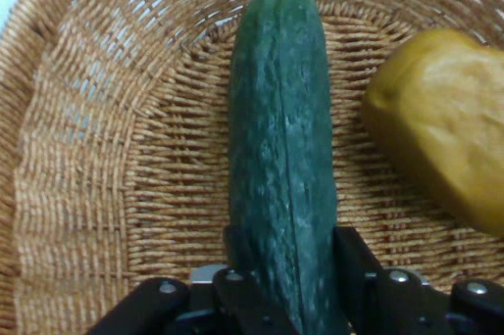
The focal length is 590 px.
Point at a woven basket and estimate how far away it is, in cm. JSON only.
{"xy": [98, 162], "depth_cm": 27.3}
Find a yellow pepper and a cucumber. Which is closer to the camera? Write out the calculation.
Yellow pepper: pixel (433, 101), depth ≈ 22.5 cm
Cucumber: pixel (283, 196), depth ≈ 16.6 cm
Comparison: 16.6 < 22.5
Closer to the camera: cucumber
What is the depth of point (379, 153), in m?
0.271
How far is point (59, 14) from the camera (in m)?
0.245
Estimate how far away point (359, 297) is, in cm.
14.6
